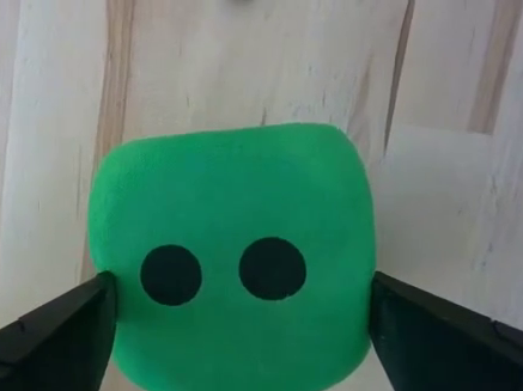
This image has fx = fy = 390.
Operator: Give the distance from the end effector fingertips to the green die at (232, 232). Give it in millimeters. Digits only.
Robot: 19
